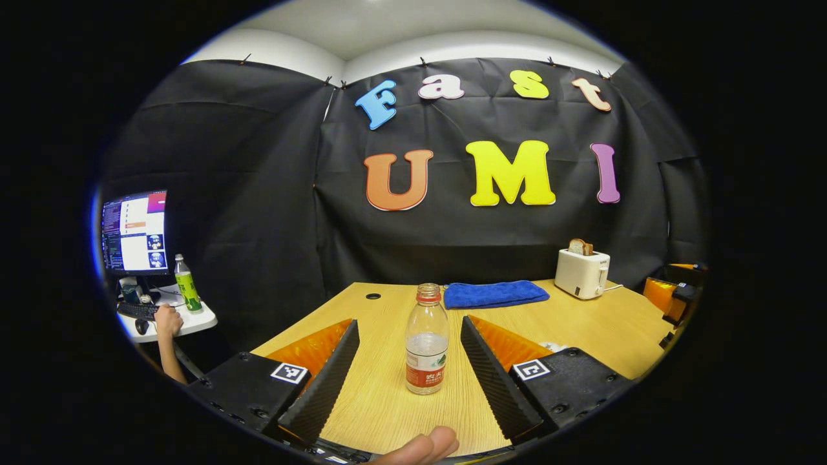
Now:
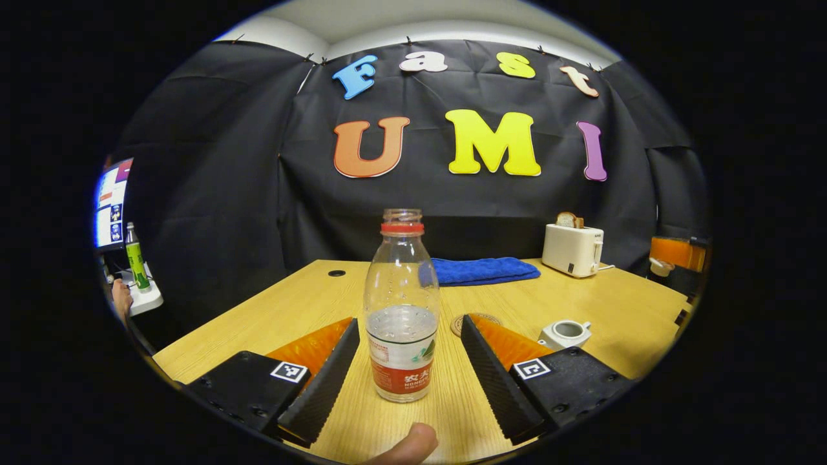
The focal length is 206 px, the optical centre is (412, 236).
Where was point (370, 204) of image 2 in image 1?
[401, 235]
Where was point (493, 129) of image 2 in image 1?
[511, 160]
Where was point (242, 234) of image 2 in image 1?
[285, 260]
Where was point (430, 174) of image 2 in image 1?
[454, 207]
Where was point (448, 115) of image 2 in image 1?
[468, 147]
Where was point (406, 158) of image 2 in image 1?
[432, 192]
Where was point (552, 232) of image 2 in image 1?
[564, 257]
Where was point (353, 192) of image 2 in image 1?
[385, 224]
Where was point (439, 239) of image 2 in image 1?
[462, 265]
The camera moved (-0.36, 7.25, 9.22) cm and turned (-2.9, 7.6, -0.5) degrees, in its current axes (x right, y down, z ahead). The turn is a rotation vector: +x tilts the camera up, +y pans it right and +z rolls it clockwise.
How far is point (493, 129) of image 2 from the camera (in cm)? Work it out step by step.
Match in image 1: (511, 160)
Lens distortion: too large to triangulate
Depth ≈ 60.0 cm
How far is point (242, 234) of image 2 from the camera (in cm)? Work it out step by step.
Match in image 1: (285, 260)
Lens distortion: too large to triangulate
Depth ≈ 52.9 cm
